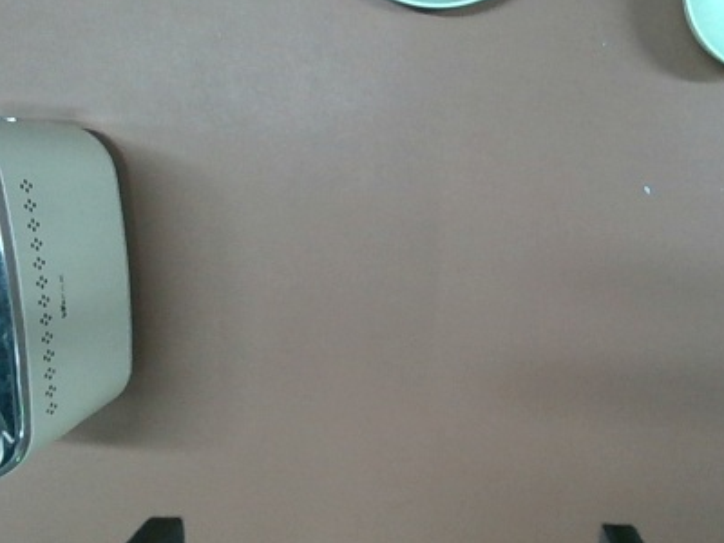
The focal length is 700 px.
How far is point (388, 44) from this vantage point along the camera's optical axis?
59.1cm

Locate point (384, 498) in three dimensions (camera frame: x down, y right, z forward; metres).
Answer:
(0.213, 0.022, 0.651)

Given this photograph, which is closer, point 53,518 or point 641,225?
point 641,225

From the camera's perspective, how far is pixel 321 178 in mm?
616

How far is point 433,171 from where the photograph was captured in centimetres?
60.1

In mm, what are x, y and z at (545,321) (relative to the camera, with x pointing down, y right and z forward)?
(44, 162, 605)

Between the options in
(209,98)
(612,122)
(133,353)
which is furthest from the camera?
(133,353)

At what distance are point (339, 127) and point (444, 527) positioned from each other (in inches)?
14.85

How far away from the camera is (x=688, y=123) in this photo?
56.4 cm

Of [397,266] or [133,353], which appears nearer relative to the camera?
[397,266]

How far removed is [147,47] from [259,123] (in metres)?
0.113

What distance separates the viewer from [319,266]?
2.056ft

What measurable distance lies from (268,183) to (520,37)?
9.68 inches

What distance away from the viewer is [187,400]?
665mm

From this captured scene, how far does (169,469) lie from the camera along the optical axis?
678 mm

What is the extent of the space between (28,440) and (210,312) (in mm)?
187

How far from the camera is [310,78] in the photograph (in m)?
0.604

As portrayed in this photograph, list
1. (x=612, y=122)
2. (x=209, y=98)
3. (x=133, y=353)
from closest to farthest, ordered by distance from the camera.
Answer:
(x=612, y=122)
(x=209, y=98)
(x=133, y=353)

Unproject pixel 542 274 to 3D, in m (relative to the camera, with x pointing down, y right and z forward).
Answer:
(0.002, 0.157, 0.599)

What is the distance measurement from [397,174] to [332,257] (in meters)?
0.092

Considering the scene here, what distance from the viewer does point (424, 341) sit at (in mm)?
622

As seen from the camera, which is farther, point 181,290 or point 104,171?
point 181,290

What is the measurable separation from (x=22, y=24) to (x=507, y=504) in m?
0.598
